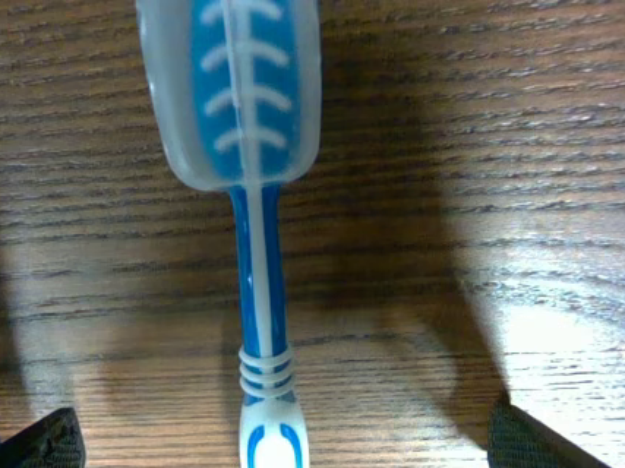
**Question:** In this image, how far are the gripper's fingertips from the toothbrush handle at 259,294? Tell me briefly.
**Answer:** Roughly 4.0 cm.

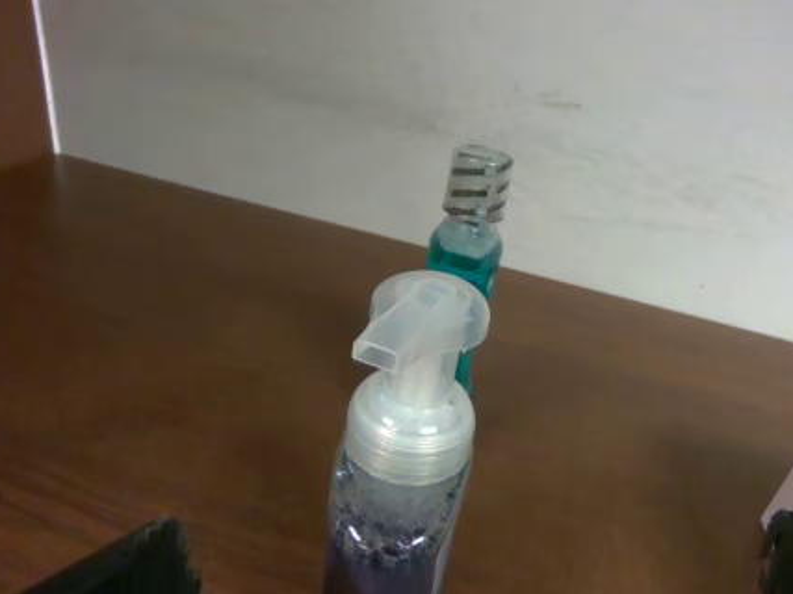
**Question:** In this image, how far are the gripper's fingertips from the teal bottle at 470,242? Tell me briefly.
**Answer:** Roughly 22.6 cm.

